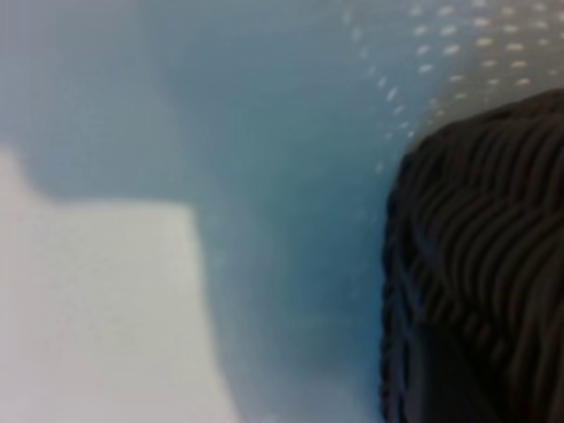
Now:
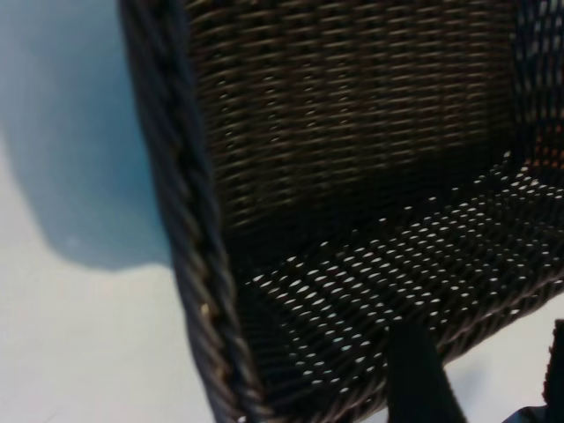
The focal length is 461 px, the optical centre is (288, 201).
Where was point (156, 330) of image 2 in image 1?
out of view
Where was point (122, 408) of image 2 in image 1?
out of view
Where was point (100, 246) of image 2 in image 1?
out of view
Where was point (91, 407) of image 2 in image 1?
out of view
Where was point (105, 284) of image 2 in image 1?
out of view
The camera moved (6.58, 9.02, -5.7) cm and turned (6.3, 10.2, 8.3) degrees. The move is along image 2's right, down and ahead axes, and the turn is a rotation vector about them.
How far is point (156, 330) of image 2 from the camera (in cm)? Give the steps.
In image 1: out of view, so can't triangulate
Depth ≈ 21.9 cm
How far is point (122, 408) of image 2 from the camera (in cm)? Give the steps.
In image 1: out of view, so can't triangulate
Depth ≈ 21.9 cm
